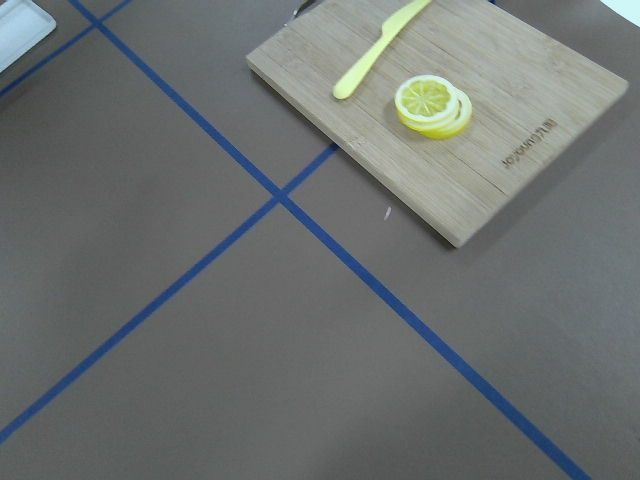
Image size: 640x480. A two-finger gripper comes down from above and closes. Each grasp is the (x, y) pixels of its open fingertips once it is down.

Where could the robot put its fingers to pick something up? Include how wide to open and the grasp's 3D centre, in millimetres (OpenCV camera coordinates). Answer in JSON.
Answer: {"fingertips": [[387, 111], [479, 114]], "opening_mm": 90, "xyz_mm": [111, -126, 463]}

